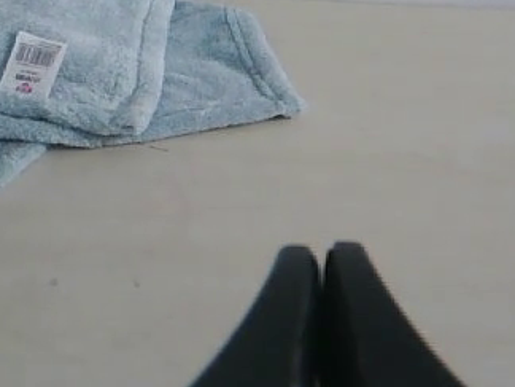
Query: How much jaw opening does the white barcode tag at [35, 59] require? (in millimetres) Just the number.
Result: 27
